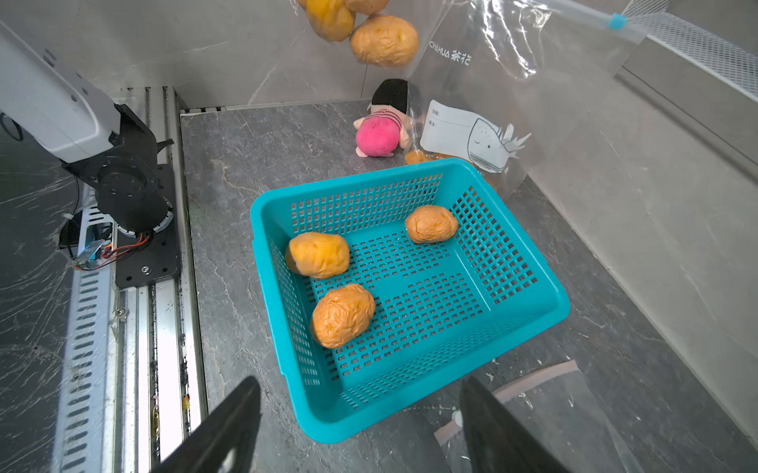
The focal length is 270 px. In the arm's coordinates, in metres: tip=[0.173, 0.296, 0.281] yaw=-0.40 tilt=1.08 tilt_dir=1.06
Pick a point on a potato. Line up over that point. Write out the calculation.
Potato: at (343, 312)
Going straight down, the gripper lands at: (326, 414)
Gap right in the image ~ 0.014 m
Gap up in the image ~ 0.099 m
Image right, in the arm's axes = (cos(yaw), sin(yaw)) = (cos(-0.40), sin(-0.40)) = (0.921, -0.389)
Image up, in the arm's axes = (-sin(yaw), cos(yaw)) = (0.389, 0.921)
Move = gap right * image right + gap up * image up = 0.014 * (0.921, -0.389) + 0.099 * (0.389, 0.921) = (0.051, 0.086) m
Target = tip + move = (0.173, 0.296) + (0.051, 0.086) = (0.224, 0.382) m
Distance to move = sqrt(0.051**2 + 0.086**2) = 0.100 m
Lined up already (within 0.02 m)? 0.100 >= 0.02, so no
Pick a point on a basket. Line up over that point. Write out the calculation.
Basket: at (467, 294)
Going straight down, the gripper lands at: (326, 414)
Gap right in the image ~ 0.219 m
Gap up in the image ~ 0.161 m
Image right, in the arm's axes = (cos(yaw), sin(yaw)) = (cos(-0.40), sin(-0.40)) = (0.921, -0.389)
Image up, in the arm's axes = (-sin(yaw), cos(yaw)) = (0.389, 0.921)
Move = gap right * image right + gap up * image up = 0.219 * (0.921, -0.389) + 0.161 * (0.389, 0.921) = (0.264, 0.063) m
Target = tip + move = (0.173, 0.296) + (0.264, 0.063) = (0.437, 0.359) m
Distance to move = sqrt(0.264**2 + 0.063**2) = 0.271 m
Lined up already (within 0.02 m)? 0.271 >= 0.02, so no
